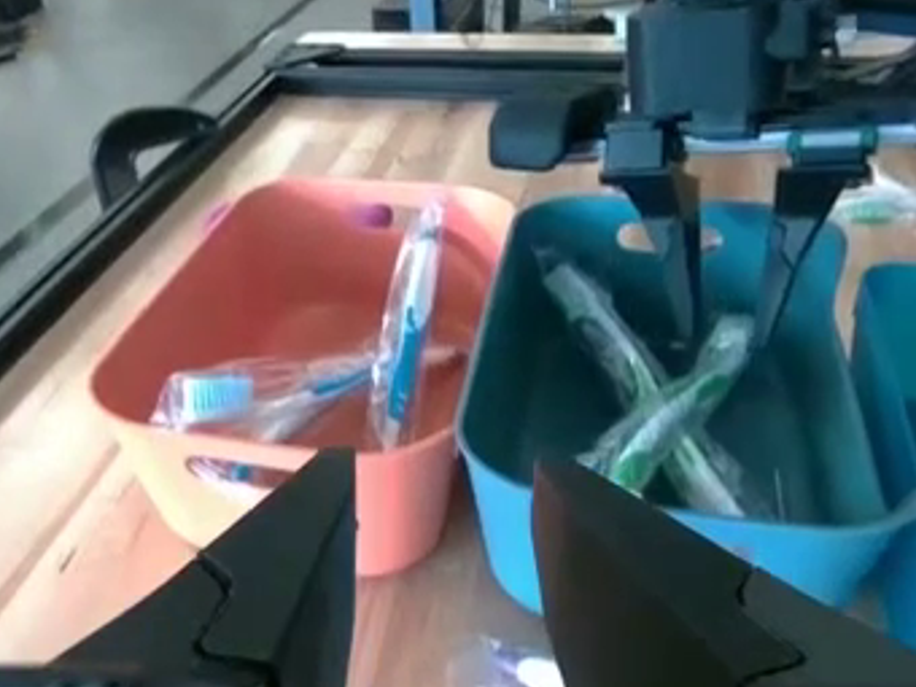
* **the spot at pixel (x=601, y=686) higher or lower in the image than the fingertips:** Lower
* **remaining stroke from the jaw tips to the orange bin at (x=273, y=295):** 363 millimetres
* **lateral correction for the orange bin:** Left: 62 millimetres
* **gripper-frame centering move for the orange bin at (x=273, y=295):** Left: 62 millimetres, down: 77 millimetres
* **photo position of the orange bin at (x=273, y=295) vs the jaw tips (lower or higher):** Higher
